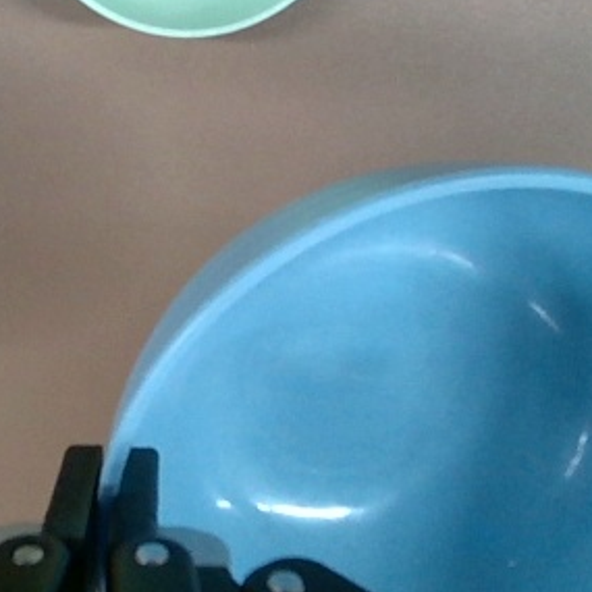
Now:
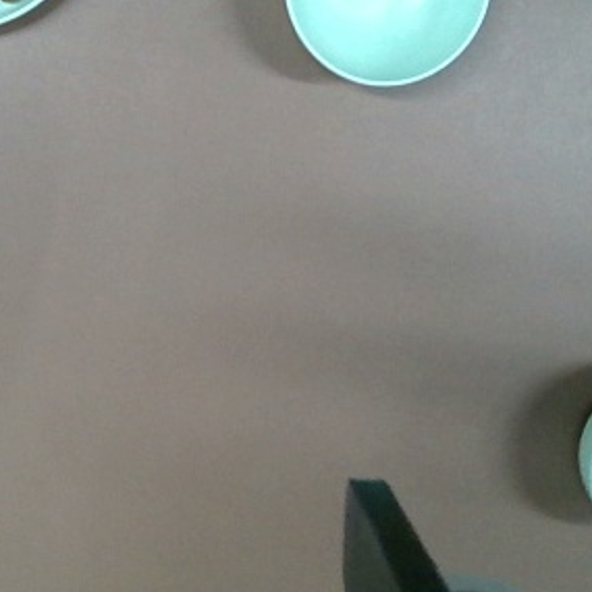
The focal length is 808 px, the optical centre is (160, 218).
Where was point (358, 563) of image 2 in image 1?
on the gripper
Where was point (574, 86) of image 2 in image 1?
[517, 1]
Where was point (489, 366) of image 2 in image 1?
hidden
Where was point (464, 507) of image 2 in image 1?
hidden
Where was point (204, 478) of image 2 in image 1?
hidden
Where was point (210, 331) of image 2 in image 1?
out of view
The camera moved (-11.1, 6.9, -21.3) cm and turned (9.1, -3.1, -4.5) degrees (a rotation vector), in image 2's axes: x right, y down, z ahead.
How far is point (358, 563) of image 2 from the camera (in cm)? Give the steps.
Same point in image 1: it moves with the camera, so can't triangulate
Depth by eye ≈ 14.0 cm
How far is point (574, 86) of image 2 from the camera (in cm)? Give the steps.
Same point in image 1: (517, 1)
Lens distortion: small
Corrected for the turn = (517, 1) rotated by (-9.1, 3.1, 4.5) degrees = (571, 160)
Disparity in y = 160 - 86 = 74 px
Pixels from centre = 160 - 218 = -58 px
Depth = (focal length × move down - pixels from centre × move ahead) / disparity = (808 × 6.9 - (-58) × (-21.3)) / 74 = (5575.2 - 1235.4) / 74 = 4339.8 / 74 = 58.6 cm
